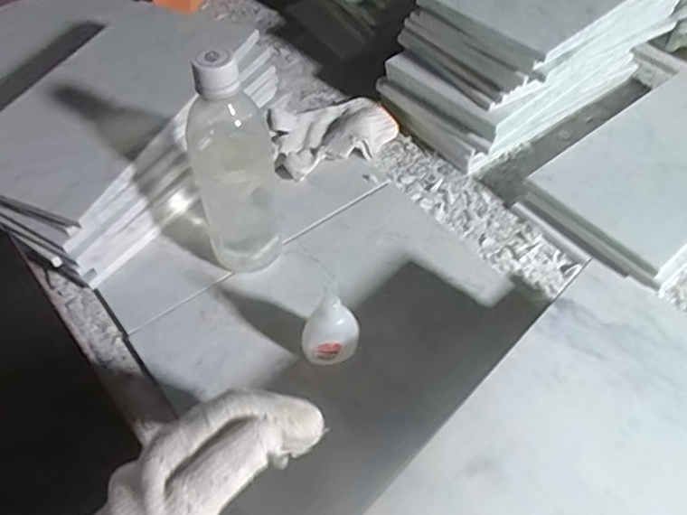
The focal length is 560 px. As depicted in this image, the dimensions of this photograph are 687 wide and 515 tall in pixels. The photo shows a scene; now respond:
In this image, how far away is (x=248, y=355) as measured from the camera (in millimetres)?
474

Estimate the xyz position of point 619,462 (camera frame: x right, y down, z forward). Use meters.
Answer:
(0.156, 0.116, 0.317)

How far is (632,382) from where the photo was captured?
0.348 metres

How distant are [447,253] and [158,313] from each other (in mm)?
276

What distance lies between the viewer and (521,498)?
0.303 m

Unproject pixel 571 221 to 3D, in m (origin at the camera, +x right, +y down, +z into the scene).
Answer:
(0.225, -0.035, 0.555)

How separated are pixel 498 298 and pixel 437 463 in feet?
0.772

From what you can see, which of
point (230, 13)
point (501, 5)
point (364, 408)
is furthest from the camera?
point (230, 13)

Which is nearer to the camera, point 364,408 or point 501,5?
point 364,408

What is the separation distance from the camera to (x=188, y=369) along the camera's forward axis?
0.465 m

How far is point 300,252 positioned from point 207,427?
26.1cm

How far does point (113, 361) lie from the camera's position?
482 millimetres

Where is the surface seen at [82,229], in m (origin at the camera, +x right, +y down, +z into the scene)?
(-0.223, -0.024, 0.480)

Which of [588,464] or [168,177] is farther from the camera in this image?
[168,177]

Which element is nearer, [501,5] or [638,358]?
[638,358]

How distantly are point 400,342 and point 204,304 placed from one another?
0.579ft

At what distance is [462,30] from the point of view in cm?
55.5

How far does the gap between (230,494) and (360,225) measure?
328 mm

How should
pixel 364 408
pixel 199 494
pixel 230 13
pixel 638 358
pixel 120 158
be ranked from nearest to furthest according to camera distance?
1. pixel 199 494
2. pixel 638 358
3. pixel 364 408
4. pixel 120 158
5. pixel 230 13

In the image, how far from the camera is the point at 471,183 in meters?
0.622

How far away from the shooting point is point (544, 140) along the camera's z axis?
26.60 inches

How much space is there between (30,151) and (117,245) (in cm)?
10.8

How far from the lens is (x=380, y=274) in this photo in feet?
1.737
